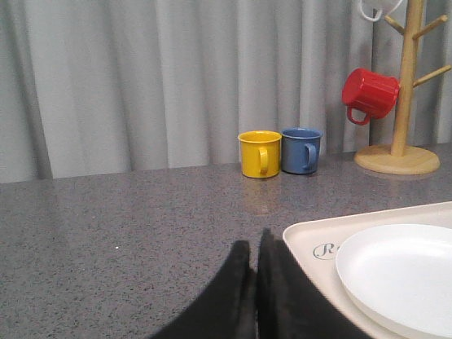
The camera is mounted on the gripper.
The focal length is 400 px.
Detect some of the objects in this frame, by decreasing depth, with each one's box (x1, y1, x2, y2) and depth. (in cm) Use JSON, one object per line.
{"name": "wooden mug tree", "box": [355, 0, 451, 174], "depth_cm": 75.4}
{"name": "blue mug", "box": [281, 127, 323, 174], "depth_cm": 68.9}
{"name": "red mug", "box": [342, 68, 400, 125], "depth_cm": 67.0}
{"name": "yellow mug", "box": [238, 130, 282, 178], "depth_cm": 66.8}

